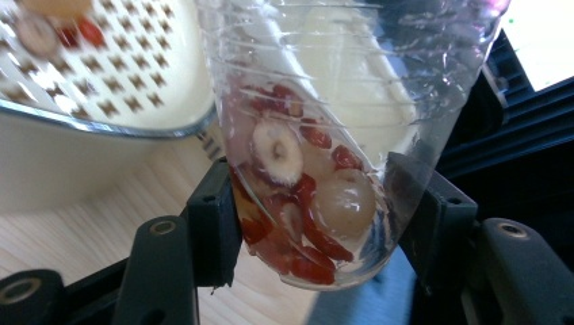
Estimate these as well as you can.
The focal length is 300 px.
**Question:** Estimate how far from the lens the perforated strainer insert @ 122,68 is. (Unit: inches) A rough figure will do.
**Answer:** 5 in

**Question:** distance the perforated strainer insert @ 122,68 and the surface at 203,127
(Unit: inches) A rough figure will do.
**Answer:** 2 in

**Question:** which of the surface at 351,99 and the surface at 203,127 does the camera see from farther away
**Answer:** the surface at 203,127

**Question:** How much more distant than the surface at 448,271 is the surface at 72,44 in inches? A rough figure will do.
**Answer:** 2 in

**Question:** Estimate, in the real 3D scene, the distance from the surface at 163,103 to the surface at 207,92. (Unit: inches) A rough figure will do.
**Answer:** 1 in

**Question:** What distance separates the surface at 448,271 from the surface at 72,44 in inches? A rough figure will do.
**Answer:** 6 in

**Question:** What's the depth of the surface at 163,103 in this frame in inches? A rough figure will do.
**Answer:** 6 in

